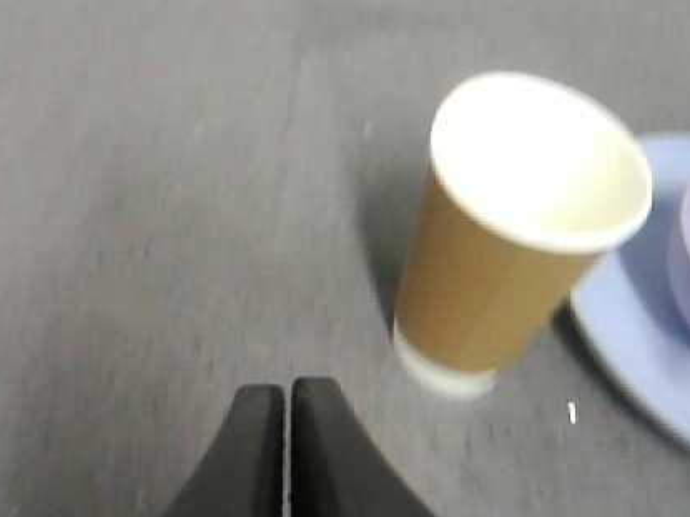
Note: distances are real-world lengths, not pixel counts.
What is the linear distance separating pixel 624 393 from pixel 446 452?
97 millimetres

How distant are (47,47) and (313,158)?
18.5cm

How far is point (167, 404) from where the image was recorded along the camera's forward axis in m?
0.359

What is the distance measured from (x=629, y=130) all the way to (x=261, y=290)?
0.871 feet

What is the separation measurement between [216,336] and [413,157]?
0.172 meters

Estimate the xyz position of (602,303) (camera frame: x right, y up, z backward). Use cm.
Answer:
(12.3, -2.1, -40.7)

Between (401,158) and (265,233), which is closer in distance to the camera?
(265,233)

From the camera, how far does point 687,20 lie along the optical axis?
0.616m

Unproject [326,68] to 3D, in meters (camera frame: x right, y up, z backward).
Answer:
(-0.012, 0.123, -0.525)

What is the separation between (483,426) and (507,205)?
0.101m

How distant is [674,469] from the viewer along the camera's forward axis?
0.385 meters

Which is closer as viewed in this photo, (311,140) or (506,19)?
(311,140)

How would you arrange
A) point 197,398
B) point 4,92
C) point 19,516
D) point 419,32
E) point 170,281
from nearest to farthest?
point 19,516 < point 197,398 < point 170,281 < point 4,92 < point 419,32

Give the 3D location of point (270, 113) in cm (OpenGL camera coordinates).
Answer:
(-4.5, 8.8, -49.1)

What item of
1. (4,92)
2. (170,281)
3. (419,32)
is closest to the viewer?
(170,281)

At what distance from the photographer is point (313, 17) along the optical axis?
0.557m

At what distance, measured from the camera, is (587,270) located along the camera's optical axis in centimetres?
31.6

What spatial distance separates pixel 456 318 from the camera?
13.61 inches

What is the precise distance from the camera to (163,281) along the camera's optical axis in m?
0.401

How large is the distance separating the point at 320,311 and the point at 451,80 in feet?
0.686

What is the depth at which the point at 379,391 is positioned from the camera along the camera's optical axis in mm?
383

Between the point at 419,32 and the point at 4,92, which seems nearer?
the point at 4,92

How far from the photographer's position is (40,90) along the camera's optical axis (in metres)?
0.473
